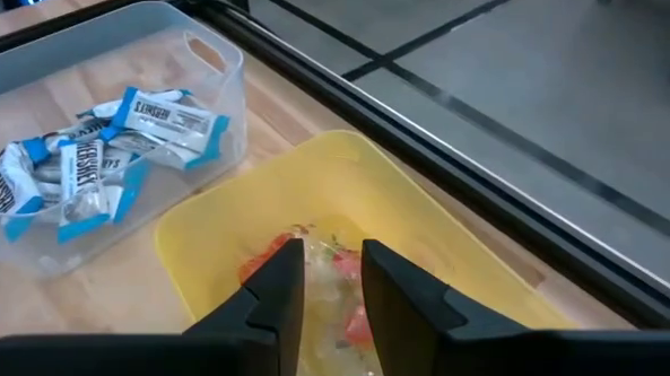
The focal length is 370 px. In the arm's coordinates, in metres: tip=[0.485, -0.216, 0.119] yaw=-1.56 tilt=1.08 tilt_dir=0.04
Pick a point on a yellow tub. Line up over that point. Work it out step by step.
Yellow tub: pixel (421, 245)
Going straight down, the gripper lands at: (339, 369)
Error right in the image: about 0.050 m
Error up in the image: about 0.057 m
Image right, in the arm's axes = (cos(yaw), sin(yaw)) = (cos(-1.56), sin(-1.56)) = (0.011, -1.000)
Image up, in the arm's axes = (-sin(yaw), cos(yaw)) = (1.000, 0.011)
Move = error right * image right + error up * image up = 0.050 * (0.011, -1.000) + 0.057 * (1.000, 0.011) = (0.058, -0.049) m
New position = tip + move = (0.485, -0.216) + (0.058, -0.049) = (0.543, -0.265) m
Distance to move = sqrt(0.058^2 + (-0.049)^2) = 0.076 m
Lined up to begin with (within 0.02 m)? 0.076 >= 0.02, so no
